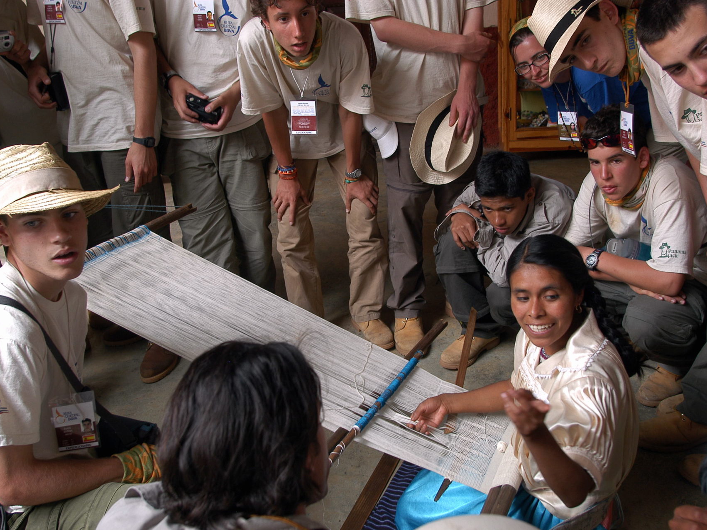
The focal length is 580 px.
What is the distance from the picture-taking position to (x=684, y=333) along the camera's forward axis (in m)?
1.98

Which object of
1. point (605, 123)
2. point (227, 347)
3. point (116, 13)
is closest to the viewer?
point (227, 347)

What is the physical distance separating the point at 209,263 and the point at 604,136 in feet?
4.65

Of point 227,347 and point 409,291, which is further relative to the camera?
point 409,291

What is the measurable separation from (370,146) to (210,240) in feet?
2.92

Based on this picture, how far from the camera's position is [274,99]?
95.6 inches

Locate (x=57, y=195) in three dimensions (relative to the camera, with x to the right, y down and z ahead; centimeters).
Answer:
(-70, -16, 138)

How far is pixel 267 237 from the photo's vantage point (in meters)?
2.88

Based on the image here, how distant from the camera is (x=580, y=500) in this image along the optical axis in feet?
3.99

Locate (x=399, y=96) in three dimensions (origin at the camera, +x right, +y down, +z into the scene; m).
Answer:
(0.21, -0.76, 2.58)

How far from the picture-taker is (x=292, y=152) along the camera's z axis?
268 cm

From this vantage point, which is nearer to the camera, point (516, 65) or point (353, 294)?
point (516, 65)

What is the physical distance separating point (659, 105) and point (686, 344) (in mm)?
841

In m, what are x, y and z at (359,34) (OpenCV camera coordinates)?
(0.03, -0.99, 2.48)

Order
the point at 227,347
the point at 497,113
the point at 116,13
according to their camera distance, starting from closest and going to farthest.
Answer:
the point at 227,347
the point at 116,13
the point at 497,113

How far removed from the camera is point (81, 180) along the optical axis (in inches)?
108

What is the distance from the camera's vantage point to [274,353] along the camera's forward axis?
0.93 m

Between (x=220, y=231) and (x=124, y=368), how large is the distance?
0.81 meters

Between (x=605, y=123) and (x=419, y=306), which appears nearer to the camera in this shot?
(x=605, y=123)

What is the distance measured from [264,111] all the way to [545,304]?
4.97 feet

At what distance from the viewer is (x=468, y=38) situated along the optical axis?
2429mm

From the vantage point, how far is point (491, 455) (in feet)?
5.01

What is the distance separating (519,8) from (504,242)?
10.1ft
